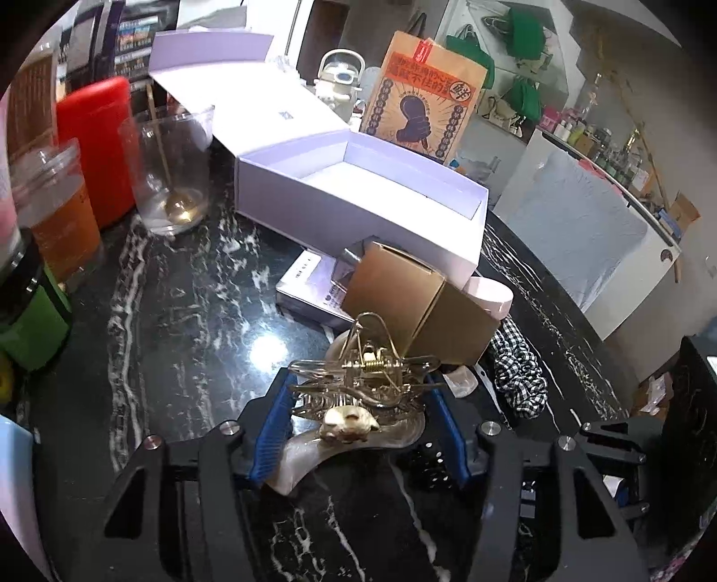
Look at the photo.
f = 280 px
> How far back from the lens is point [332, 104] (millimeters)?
449 millimeters
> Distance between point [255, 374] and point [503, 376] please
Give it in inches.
6.6 inches
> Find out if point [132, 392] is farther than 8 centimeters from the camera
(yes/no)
yes
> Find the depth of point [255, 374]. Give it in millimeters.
149 millimeters
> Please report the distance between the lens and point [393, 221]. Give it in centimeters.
18.4 centimeters
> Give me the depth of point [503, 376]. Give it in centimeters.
17.4 centimeters
